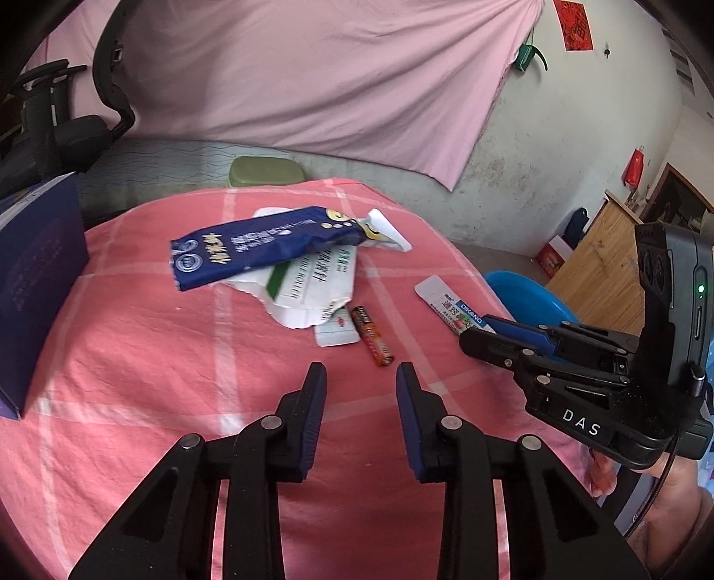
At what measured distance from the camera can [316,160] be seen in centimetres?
93.5

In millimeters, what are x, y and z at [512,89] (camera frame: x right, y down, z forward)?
(700, -965, 813)

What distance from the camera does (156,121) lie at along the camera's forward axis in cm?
56.2

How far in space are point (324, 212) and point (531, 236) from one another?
2.02 m

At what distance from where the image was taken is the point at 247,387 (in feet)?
0.36

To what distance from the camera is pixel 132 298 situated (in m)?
0.12

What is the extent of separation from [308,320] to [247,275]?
0.04 meters

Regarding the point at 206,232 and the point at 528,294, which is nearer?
the point at 206,232

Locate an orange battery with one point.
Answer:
(374, 342)

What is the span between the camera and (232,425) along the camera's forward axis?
96mm

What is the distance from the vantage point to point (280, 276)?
0.467ft

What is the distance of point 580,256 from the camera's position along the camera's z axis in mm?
590

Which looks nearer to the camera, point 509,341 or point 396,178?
point 509,341

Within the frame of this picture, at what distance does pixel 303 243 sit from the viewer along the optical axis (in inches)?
5.60

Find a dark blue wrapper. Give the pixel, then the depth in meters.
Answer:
[263, 242], 0.135 meters

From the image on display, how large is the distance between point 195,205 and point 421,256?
0.20 meters

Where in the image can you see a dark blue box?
[36,286]

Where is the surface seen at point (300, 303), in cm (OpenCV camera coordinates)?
(-3.0, 0.1, 14.2)

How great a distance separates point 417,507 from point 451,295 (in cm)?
14.3

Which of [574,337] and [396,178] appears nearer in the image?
[574,337]
